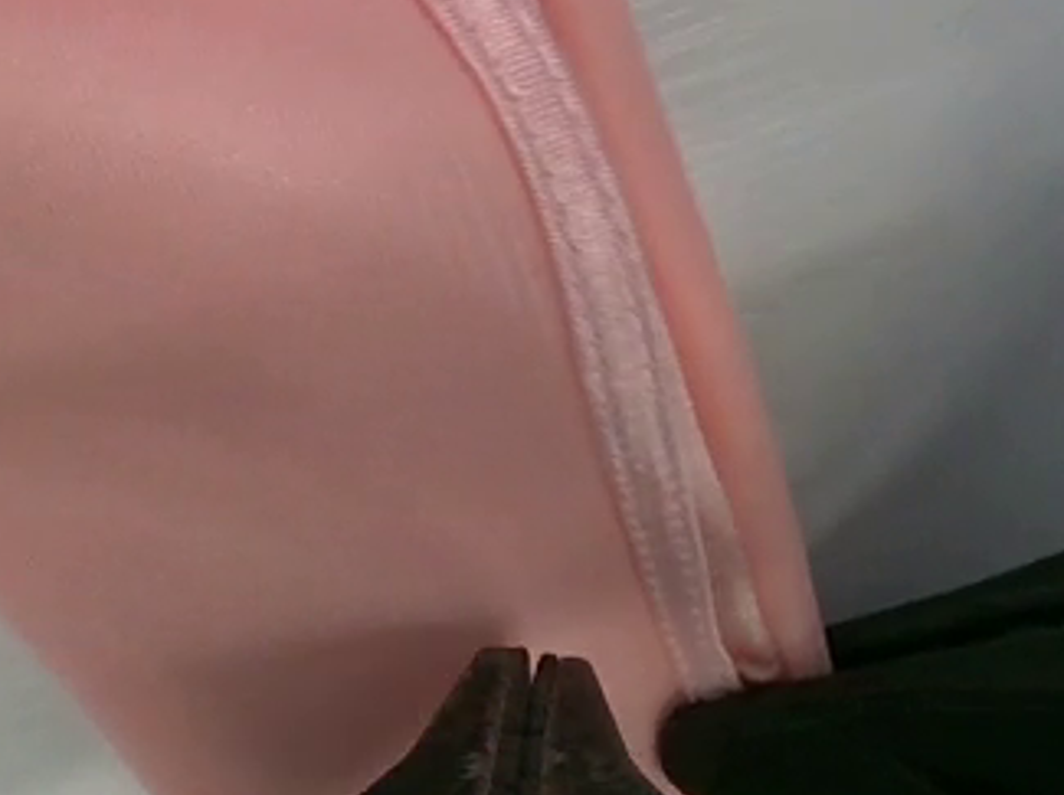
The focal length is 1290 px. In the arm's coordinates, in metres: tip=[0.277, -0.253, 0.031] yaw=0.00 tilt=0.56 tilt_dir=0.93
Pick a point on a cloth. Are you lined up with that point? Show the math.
Cloth: pixel (152, 122)
Where the gripper would land: (501, 622)
Gap right in the image ≈ -0.033 m
Gap up in the image ≈ 0.062 m
Image right, in the arm's axes = (cos(yaw), sin(yaw)) = (cos(0.00), sin(0.00)) = (1.000, 0.000)
Image up, in the arm's axes = (-sin(yaw), cos(yaw)) = (0.000, 1.000)
Move = gap right * image right + gap up * image up = -0.033 * (1.000, 0.000) + 0.062 * (0.000, 1.000) = (-0.033, 0.062) m
Target = tip + move = (0.277, -0.253) + (-0.033, 0.062) = (0.244, -0.191) m
Distance to move = sqrt((-0.033)^2 + 0.062^2) = 0.070 m
Lined up (within 0.02 m)? 0.070 >= 0.02, so no
